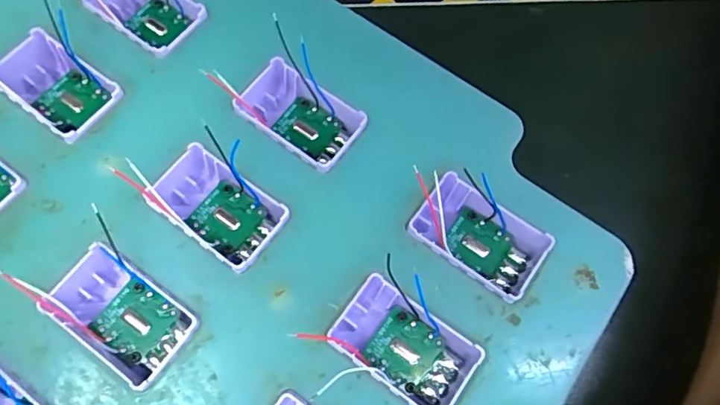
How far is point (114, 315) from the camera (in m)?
0.112
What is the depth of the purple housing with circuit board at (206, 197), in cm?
12.6
